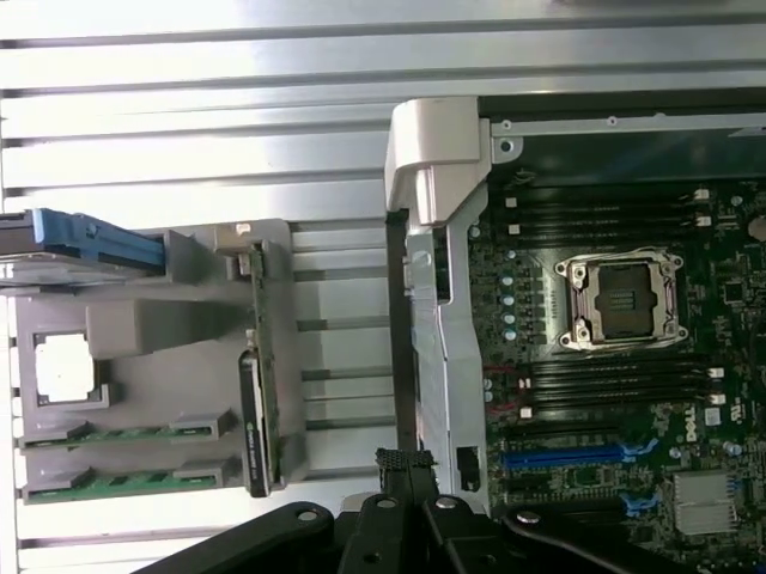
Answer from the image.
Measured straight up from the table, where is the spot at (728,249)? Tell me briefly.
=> Relative to the table, the height of the spot at (728,249) is 0.017 metres.
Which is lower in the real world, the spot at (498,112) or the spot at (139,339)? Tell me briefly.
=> Of the spot at (498,112) and the spot at (139,339), the spot at (139,339) is lower.
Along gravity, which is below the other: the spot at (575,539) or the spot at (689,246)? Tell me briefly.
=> Of the spot at (575,539) and the spot at (689,246), the spot at (689,246) is lower.
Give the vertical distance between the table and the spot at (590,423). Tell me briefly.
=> The spot at (590,423) is 0.018 metres above the table.
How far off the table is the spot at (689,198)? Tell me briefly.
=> Measured up from the table, the spot at (689,198) is at 0.027 metres.
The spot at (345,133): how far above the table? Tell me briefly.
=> The spot at (345,133) is 0.000 metres above the table.
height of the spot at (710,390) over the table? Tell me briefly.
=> Relative to the table, the height of the spot at (710,390) is 0.024 metres.
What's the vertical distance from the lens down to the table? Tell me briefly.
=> The lens's height over the table is 0.379 metres.
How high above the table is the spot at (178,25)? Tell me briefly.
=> Measured up from the table, the spot at (178,25) is at 0.000 metres.
